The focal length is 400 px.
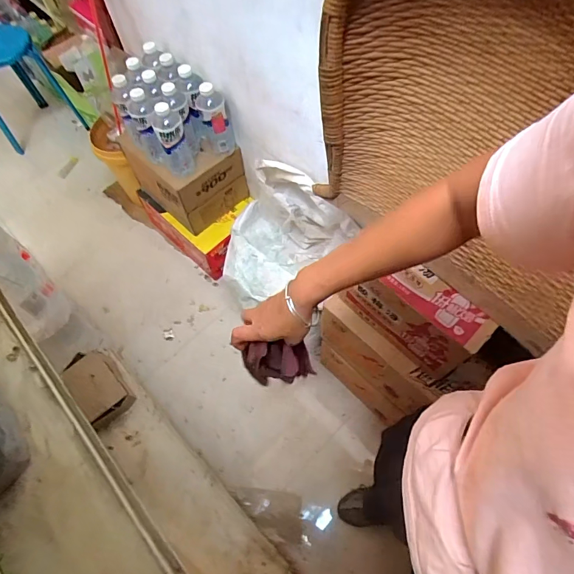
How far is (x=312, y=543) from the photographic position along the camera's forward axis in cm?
119.2

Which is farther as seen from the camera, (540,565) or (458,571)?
(458,571)

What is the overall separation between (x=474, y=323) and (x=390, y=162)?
0.348 metres

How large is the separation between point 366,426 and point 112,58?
5.361 ft

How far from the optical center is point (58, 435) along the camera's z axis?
70.8 centimetres

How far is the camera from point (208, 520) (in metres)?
1.112

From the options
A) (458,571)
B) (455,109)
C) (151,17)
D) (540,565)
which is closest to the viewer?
(540,565)

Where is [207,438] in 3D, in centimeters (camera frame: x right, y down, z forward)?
(-27.3, 51.6, 136.1)

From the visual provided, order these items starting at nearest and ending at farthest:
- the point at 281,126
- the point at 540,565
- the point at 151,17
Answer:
the point at 540,565, the point at 281,126, the point at 151,17

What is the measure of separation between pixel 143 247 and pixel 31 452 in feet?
4.822

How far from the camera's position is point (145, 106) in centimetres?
115.6

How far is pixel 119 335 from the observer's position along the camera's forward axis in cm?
149.7

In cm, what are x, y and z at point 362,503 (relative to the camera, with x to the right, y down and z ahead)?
(22.7, 65.0, 119.7)

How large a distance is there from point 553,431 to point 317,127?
0.922 m

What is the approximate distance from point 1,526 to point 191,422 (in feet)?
2.560

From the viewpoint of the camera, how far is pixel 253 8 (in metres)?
0.878

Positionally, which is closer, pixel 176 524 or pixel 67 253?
pixel 176 524

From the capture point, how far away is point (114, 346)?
4.872 feet

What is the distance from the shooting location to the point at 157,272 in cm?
162.2

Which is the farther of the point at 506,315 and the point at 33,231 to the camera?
the point at 33,231

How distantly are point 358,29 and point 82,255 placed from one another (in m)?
1.774

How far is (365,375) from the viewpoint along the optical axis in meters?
1.133

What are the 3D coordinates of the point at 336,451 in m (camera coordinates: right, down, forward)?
(0.164, 0.544, 1.319)
